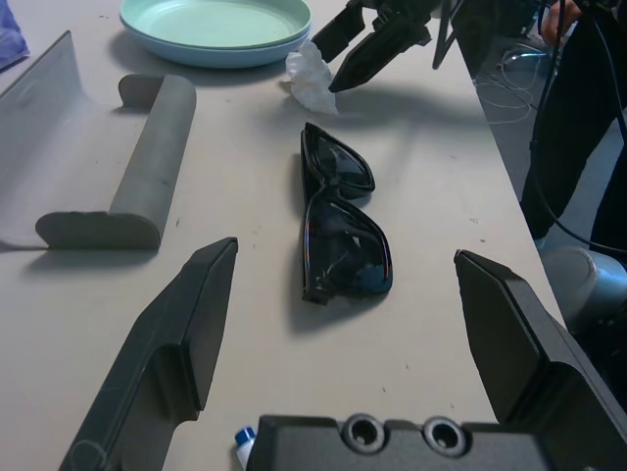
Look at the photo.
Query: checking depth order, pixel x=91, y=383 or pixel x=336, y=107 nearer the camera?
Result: Pixel x=91, y=383.
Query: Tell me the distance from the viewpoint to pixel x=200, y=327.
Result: ~9.0cm.
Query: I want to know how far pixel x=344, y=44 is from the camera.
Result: ~35.4cm.
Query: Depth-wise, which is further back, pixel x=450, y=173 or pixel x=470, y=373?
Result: Pixel x=450, y=173.
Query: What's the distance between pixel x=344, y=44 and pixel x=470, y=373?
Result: ~30.0cm.
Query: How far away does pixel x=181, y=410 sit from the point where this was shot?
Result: ~8.8cm.
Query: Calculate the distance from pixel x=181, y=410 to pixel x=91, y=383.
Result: ~10.2cm.
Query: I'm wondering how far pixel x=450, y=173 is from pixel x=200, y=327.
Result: ~25.6cm.
